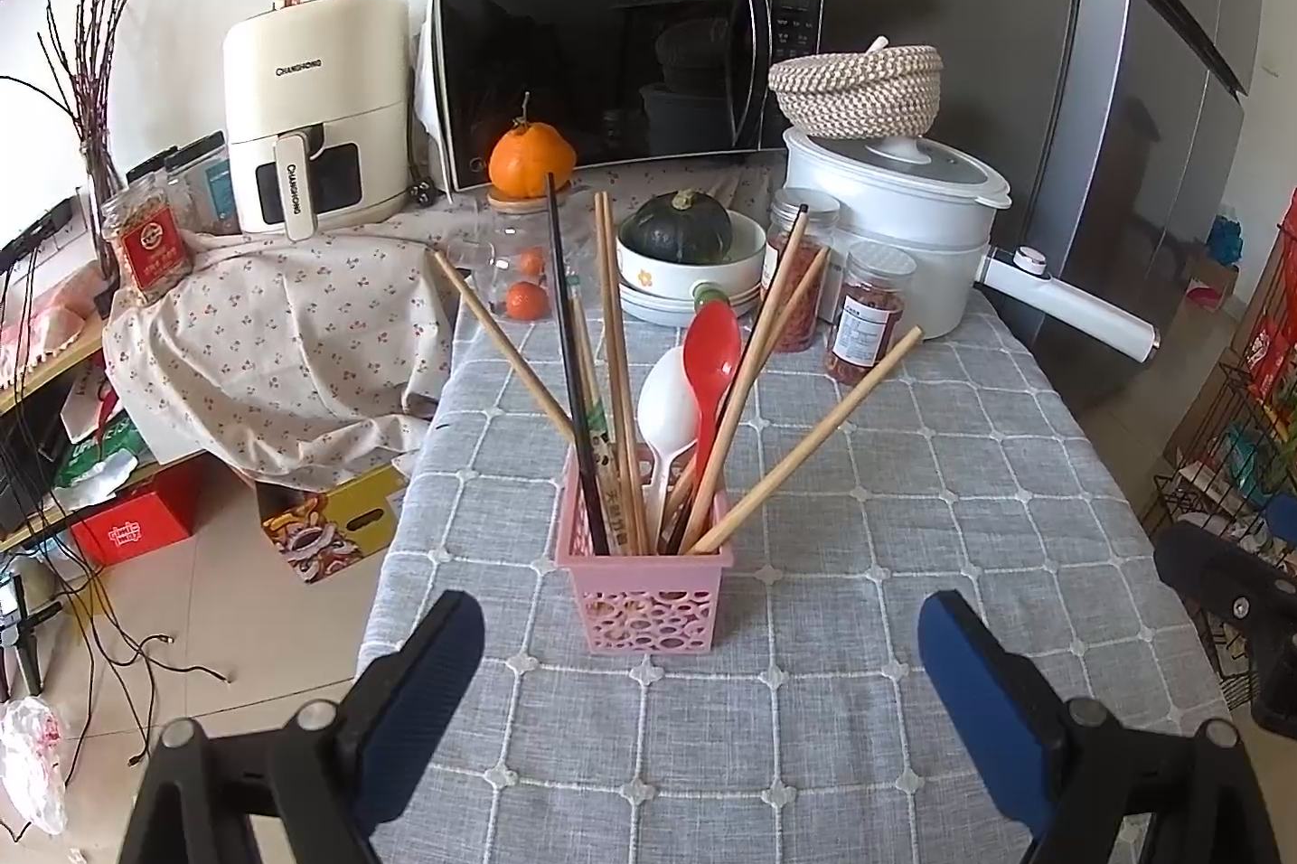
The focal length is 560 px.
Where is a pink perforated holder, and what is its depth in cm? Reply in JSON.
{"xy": [634, 604], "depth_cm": 26.4}
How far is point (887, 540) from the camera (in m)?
0.363
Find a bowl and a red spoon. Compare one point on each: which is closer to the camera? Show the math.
Bowl: at (644, 274), depth: about 49.0 cm
Red spoon: at (710, 342), depth: about 25.1 cm
Comparison: 25.1 < 49.0
Answer: red spoon
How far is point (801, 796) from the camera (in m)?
0.239
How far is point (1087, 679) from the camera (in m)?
0.275
